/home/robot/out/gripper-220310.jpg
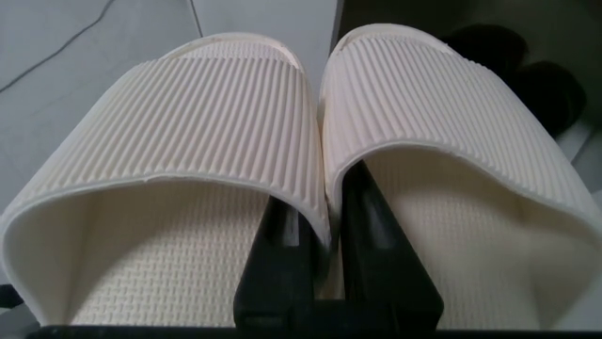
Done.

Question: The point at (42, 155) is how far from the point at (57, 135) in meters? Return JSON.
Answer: {"answer_m": 0.067}

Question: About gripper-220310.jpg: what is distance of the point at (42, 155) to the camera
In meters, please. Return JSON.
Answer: {"answer_m": 0.815}

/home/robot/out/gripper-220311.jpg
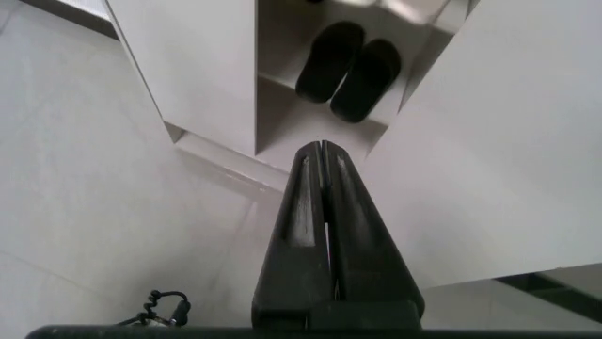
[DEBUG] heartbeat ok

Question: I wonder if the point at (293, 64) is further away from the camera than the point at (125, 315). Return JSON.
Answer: {"answer": false}

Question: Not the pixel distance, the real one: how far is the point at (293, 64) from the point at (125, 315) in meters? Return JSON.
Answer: {"answer_m": 0.737}

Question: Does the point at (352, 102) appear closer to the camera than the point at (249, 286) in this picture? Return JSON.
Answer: {"answer": true}

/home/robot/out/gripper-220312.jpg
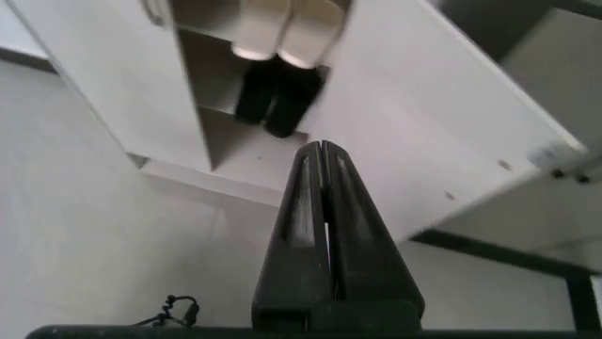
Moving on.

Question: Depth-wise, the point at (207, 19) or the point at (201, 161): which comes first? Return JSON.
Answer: {"answer": "point at (207, 19)"}

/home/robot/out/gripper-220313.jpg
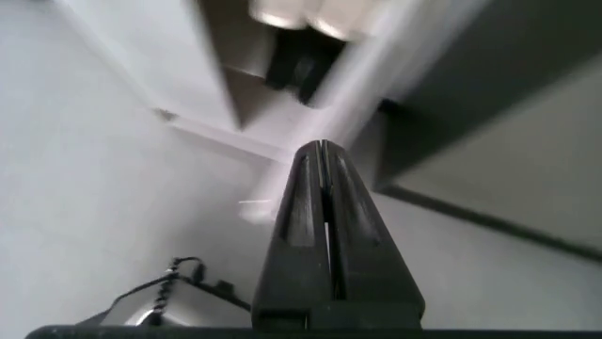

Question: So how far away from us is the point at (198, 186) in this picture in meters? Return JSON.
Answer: {"answer_m": 0.965}

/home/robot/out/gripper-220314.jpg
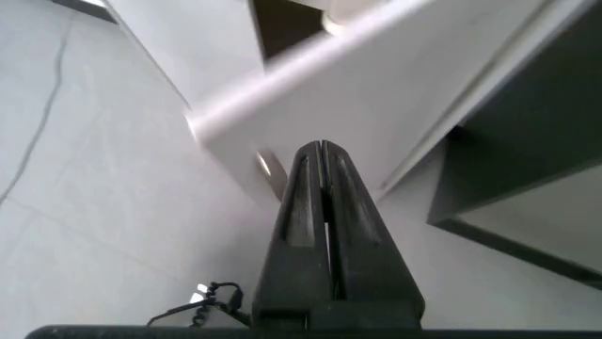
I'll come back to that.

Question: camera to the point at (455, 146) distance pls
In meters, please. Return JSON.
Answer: {"answer_m": 0.923}

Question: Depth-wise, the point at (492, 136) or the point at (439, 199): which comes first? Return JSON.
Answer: {"answer": "point at (492, 136)"}

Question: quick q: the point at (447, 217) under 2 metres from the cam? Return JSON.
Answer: {"answer": true}

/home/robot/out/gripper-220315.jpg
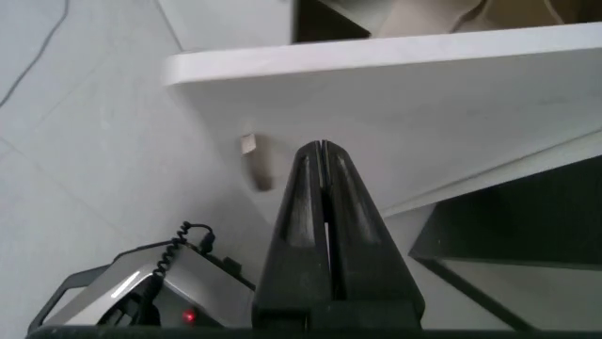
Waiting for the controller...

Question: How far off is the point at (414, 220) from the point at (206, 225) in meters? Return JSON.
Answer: {"answer_m": 0.641}

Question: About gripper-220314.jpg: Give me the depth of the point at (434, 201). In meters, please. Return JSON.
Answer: {"answer_m": 0.916}

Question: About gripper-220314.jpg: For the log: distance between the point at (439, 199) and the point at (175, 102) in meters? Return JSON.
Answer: {"answer_m": 0.861}

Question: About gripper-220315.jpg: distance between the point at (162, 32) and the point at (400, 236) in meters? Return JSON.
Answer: {"answer_m": 0.980}

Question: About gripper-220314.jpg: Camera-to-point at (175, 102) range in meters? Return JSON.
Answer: {"answer_m": 0.975}

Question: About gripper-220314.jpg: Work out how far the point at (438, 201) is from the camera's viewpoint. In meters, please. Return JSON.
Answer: {"answer_m": 0.890}

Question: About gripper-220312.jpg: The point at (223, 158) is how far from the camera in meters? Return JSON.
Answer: {"answer_m": 0.894}

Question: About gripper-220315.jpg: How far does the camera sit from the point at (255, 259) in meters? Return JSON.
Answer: {"answer_m": 0.878}

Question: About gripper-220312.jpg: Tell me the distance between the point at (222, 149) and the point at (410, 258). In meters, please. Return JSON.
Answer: {"answer_m": 0.774}

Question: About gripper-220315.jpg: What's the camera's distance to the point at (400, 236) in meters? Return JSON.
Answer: {"answer_m": 0.968}

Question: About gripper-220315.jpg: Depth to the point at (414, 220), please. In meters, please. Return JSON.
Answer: {"answer_m": 0.971}

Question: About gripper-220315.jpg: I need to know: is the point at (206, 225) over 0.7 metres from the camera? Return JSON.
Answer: {"answer": true}

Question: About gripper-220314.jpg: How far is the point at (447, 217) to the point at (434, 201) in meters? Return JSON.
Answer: {"answer_m": 0.123}

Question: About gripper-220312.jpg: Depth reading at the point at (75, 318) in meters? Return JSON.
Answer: {"answer_m": 0.861}

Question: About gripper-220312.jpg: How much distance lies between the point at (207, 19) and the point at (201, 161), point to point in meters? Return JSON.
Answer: {"answer_m": 0.417}

